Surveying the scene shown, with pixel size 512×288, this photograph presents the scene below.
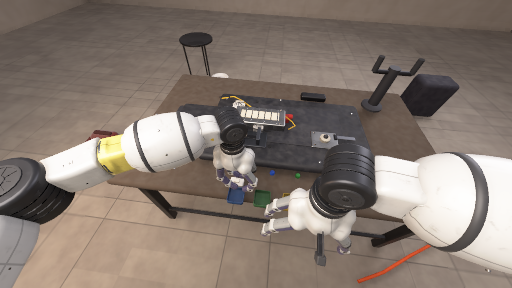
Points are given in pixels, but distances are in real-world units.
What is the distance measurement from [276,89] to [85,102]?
2.762 m

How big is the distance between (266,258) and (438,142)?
2495 millimetres

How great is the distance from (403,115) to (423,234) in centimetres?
143.9

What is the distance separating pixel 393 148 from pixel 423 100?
6.028 feet

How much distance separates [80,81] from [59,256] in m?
2.683

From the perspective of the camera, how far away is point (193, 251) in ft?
4.705

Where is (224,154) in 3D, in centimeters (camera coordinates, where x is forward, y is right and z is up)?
(60.2, -10.4, -3.5)

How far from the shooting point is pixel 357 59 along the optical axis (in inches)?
141.85

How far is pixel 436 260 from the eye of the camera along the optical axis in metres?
1.439

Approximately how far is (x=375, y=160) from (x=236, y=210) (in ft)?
4.982

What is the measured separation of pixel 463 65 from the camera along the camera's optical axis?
3561mm

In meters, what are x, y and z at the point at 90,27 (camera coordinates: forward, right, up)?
(4.279, -3.894, 2.741)

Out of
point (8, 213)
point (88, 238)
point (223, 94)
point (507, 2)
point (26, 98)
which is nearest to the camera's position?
point (8, 213)

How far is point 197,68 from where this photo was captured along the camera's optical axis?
321.8 centimetres

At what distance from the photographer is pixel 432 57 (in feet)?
12.303

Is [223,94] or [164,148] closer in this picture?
[164,148]

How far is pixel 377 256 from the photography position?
1.446 meters

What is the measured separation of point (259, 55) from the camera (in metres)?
3.600

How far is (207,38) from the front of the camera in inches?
99.02

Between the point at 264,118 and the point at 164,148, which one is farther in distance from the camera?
the point at 264,118

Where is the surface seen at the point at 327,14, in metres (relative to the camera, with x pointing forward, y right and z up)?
(5.061, 1.990, 3.604)

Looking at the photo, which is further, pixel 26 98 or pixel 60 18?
pixel 60 18

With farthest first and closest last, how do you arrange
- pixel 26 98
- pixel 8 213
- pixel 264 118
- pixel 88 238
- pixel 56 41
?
pixel 56 41 → pixel 26 98 → pixel 88 238 → pixel 264 118 → pixel 8 213
